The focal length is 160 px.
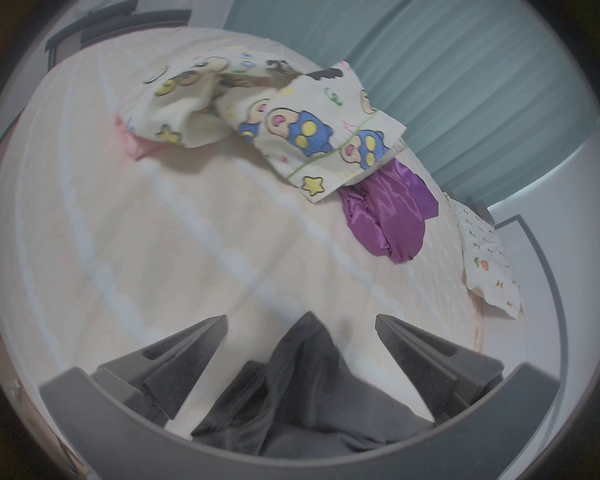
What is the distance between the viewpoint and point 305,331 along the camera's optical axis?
115 millimetres

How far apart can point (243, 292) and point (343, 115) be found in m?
0.179

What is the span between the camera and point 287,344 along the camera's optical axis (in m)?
0.105

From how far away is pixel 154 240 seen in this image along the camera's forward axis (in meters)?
0.089

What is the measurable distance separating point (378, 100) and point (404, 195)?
1.306m

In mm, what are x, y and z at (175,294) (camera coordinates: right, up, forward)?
(-80, -35, 86)

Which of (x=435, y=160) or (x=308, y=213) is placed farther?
(x=435, y=160)

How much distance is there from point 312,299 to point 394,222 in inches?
5.15

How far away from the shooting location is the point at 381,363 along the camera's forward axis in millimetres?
139

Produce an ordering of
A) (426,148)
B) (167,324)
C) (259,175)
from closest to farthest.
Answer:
(167,324), (259,175), (426,148)

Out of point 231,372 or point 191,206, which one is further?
point 191,206

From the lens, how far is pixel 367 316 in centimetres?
15.3

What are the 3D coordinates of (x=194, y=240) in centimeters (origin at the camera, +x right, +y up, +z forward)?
(-7.4, 0.0, 10.4)

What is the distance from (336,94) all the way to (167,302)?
0.726ft

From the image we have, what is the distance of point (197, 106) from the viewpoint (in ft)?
0.269

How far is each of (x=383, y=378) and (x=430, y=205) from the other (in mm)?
239

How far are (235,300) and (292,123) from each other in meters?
0.143

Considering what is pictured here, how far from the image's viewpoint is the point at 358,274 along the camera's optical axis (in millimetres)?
167

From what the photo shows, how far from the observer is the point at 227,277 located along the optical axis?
0.106m

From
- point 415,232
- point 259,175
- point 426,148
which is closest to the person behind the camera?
point 259,175

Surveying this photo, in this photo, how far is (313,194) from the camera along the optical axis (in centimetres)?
16.1

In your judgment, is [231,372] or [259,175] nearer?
[231,372]

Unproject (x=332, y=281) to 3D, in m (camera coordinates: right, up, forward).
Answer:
(0.031, -0.038, 0.147)
